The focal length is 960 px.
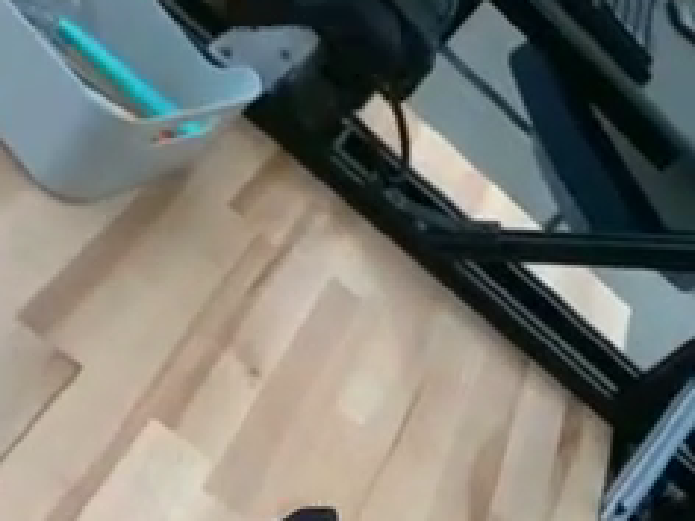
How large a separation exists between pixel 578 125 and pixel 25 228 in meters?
1.52

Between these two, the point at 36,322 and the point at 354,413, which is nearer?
the point at 36,322

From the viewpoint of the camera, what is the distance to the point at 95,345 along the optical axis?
0.55 metres

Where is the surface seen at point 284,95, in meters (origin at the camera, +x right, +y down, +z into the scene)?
(-0.044, -0.120, 0.744)

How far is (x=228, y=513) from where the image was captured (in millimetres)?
526

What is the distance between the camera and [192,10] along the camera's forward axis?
78.0cm

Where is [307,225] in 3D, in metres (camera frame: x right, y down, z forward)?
(-0.026, -0.024, 0.719)

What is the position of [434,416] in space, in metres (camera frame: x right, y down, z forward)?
(0.062, 0.111, 0.671)

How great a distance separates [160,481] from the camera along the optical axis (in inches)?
20.27

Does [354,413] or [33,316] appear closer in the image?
[33,316]

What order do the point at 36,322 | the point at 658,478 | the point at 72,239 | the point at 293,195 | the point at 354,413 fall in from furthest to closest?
the point at 658,478
the point at 293,195
the point at 354,413
the point at 72,239
the point at 36,322

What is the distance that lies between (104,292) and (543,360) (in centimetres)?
37.3

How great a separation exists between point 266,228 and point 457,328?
17.2cm

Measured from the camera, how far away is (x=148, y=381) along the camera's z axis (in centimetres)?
55.0

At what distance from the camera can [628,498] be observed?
721mm

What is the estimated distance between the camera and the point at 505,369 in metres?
0.76

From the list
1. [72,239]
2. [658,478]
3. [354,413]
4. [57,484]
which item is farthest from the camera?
[658,478]

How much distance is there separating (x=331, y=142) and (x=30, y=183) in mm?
241

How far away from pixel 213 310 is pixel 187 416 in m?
0.08

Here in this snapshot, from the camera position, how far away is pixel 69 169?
1.926 ft

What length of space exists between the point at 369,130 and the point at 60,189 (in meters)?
0.28

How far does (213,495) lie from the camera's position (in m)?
0.53
